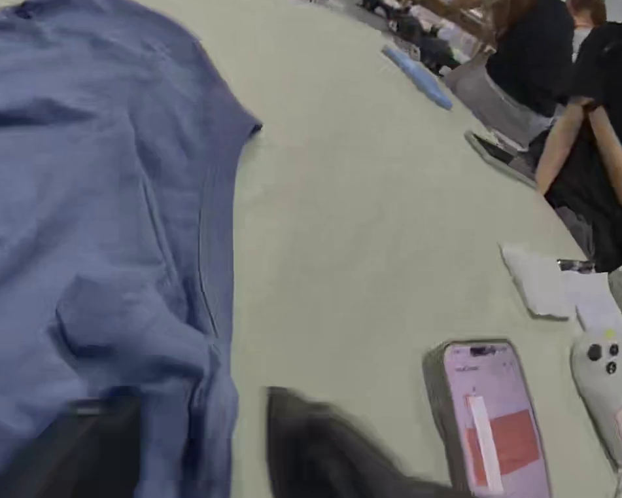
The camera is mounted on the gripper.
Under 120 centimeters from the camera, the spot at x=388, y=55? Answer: Yes
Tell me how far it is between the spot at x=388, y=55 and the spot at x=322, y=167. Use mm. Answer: 537 millimeters
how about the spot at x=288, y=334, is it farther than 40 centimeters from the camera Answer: No
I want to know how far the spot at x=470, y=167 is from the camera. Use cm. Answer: 43.7 centimeters
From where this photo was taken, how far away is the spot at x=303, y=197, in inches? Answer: 9.6 inches
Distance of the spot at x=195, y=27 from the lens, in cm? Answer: 39.0 centimeters
